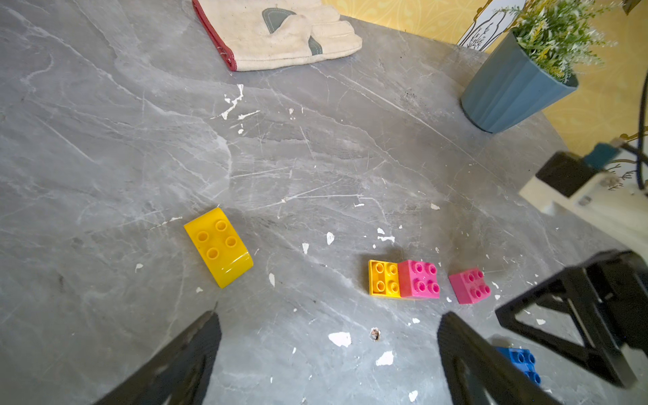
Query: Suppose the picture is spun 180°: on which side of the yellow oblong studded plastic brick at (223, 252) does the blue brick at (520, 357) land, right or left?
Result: Left
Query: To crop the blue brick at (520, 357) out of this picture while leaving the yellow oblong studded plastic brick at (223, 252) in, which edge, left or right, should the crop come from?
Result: Right
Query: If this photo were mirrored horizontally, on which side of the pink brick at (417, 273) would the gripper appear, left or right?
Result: Right
